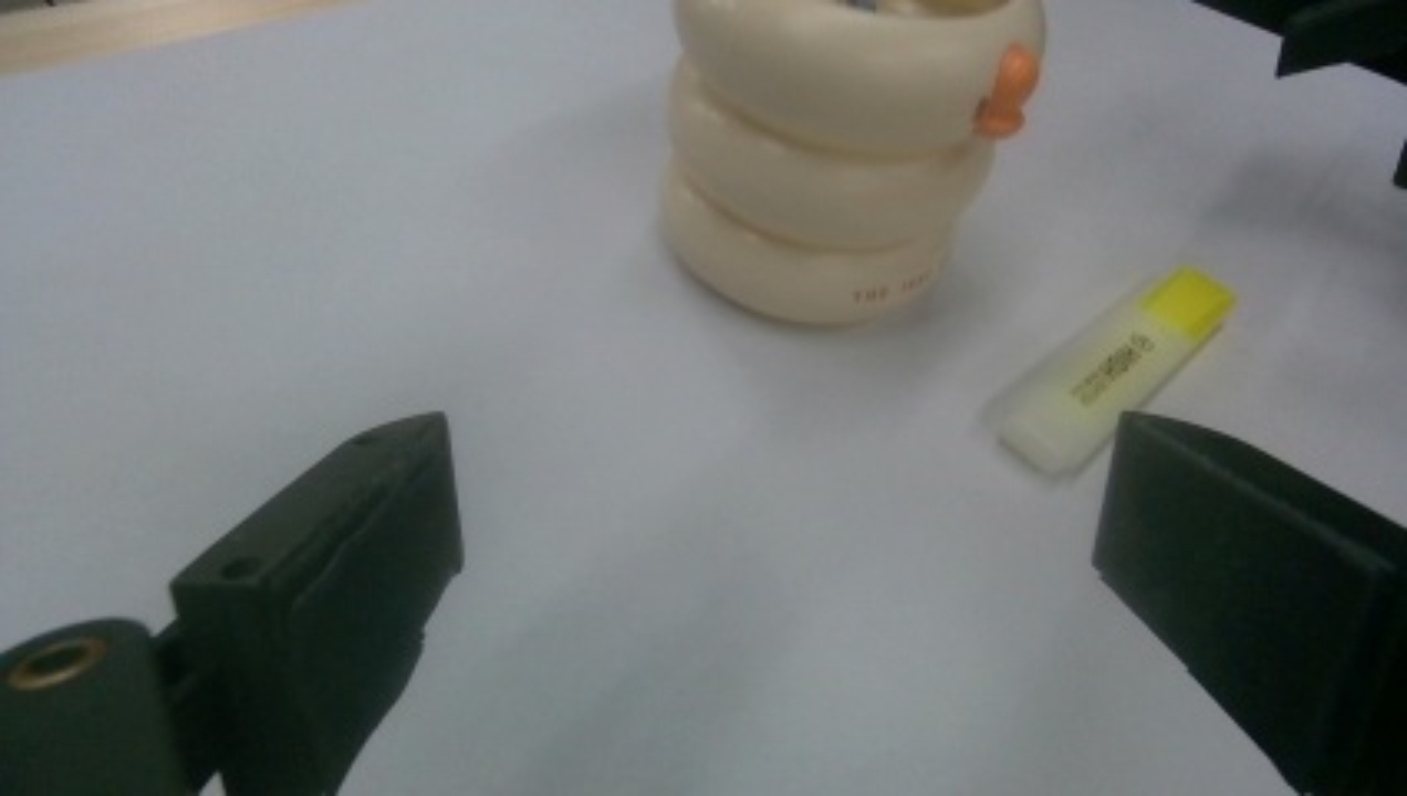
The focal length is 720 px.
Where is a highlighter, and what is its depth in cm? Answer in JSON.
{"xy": [1106, 373], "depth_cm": 22.3}
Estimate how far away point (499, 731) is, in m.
0.154
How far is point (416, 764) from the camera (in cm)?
14.8
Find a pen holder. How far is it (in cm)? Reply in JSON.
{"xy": [841, 104], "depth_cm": 17.3}
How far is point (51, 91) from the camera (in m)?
0.268
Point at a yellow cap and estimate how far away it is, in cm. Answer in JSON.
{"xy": [1189, 300], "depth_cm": 25.3}
